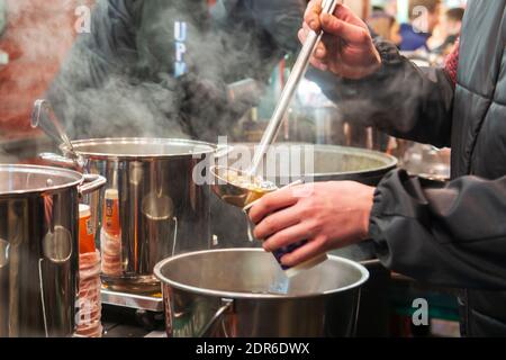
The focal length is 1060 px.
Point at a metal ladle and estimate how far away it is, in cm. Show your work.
Pixel: (53, 128)
Endpoints: (34, 104), (80, 165)
Size in the image = sqrt((80 - 34)**2 + (165 - 104)**2) = 76 px
Actual size ~ 13.1 cm
Depth = focal length * actual size / size in the image = 1060 * 13.1 / 76 = 182.7 cm
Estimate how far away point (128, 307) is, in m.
1.75
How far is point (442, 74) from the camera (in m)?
2.06
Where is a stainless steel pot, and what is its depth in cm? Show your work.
Pixel: (253, 300)
Endpoints: (163, 291), (359, 298)
Size in the image = sqrt((359 - 163)**2 + (298 - 291)**2) = 196 px
Actual size ~ 25.9 cm
Depth = focal length * actual size / size in the image = 1060 * 25.9 / 196 = 140.1 cm
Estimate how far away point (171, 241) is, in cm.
179.8
